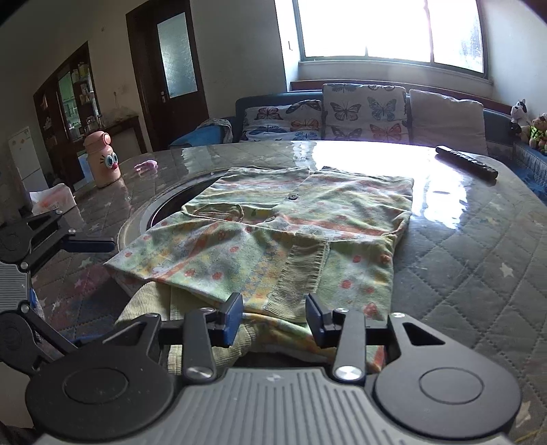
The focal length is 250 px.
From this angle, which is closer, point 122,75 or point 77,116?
point 122,75

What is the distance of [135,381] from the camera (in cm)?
4.7

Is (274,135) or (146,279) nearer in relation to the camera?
(146,279)

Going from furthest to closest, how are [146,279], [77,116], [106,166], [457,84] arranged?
[77,116]
[457,84]
[106,166]
[146,279]

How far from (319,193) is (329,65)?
2388 millimetres

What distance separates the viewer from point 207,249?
260 millimetres

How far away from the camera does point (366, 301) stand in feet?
0.61

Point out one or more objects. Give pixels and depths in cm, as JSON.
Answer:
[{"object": "pale green knitted cardigan", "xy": [274, 233], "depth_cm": 26.5}, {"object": "black remote", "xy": [467, 163], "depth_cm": 40.8}, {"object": "quilted table cover", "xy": [462, 260], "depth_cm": 21.4}]

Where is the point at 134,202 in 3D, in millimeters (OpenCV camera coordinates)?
(-273, -69, 446)

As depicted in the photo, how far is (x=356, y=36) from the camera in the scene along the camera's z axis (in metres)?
1.89

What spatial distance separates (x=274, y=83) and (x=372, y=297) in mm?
2103

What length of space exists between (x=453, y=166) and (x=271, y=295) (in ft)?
1.56

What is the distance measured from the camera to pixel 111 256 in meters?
0.30

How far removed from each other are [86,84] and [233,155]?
3.67 meters

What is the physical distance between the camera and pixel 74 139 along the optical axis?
10.192ft

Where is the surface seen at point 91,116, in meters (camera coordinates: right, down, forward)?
(-2.244, -1.483, 2.277)

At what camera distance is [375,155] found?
48.6cm

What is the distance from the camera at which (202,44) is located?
5.677ft
